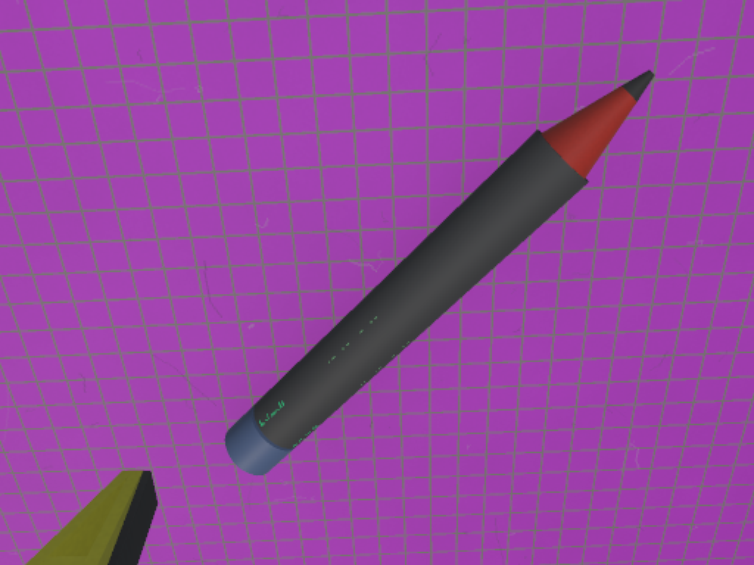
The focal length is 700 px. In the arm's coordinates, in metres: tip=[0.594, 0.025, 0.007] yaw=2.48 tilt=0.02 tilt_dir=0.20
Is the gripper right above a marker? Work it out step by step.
Marker: pixel (432, 278)
Where the gripper would land: (420, 220)
Offset right in the picture: about 0.002 m
Offset up in the picture: about -0.007 m
Picture right, in the arm's axes = (cos(yaw), sin(yaw)) = (cos(2.48), sin(2.48)) = (-0.789, 0.614)
Picture up, in the arm's axes = (-sin(yaw), cos(yaw)) = (-0.614, -0.789)
Move = offset right * picture right + offset up * picture up = 0.002 * (-0.789, 0.614) + (-0.007) * (-0.614, -0.789) = (0.003, 0.007) m
Goal = tip + move = (0.594, 0.025) + (0.003, 0.007) = (0.597, 0.032) m
Distance to move = sqrt(0.003^2 + 0.007^2) = 0.008 m
Lined up (within 0.02 m)? 0.008 < 0.02, so yes
